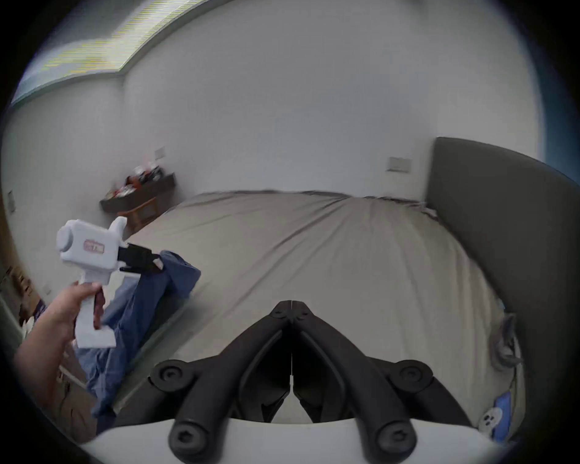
<question>Can you tell how far pixel 372,242 is from the camera? Round it. Tell me briefly.</question>
<answer>Pixel 372,242 sits about 73 cm away.</answer>
<question>Distance from camera to pixel 278,108: does it exceed 40 cm? (Y/N)</question>
<answer>Y</answer>
<question>What distance is there between pixel 160,187 and pixel 271,157? Round it. Tell me briefly.</question>
<answer>Around 121 cm.</answer>
<question>please estimate depth for pixel 160,187
Round it. Tell me briefly.</question>
<answer>Pixel 160,187 sits about 143 cm away.</answer>
